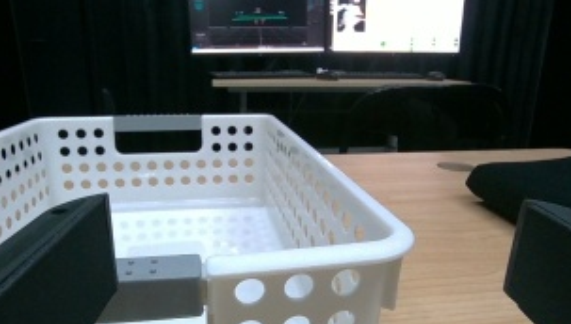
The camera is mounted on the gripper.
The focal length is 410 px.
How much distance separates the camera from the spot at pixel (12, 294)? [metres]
0.050 metres
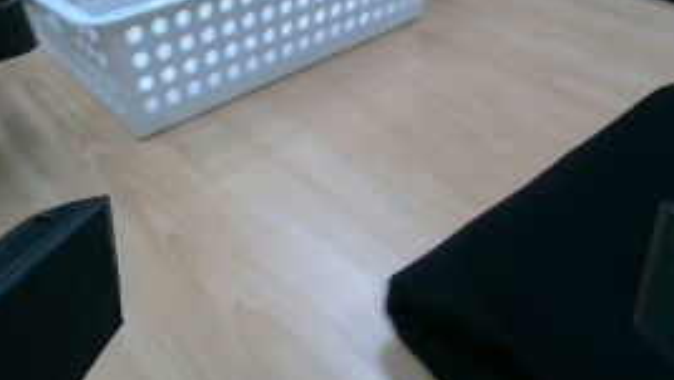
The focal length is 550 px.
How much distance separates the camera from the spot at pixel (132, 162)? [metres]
0.322 metres
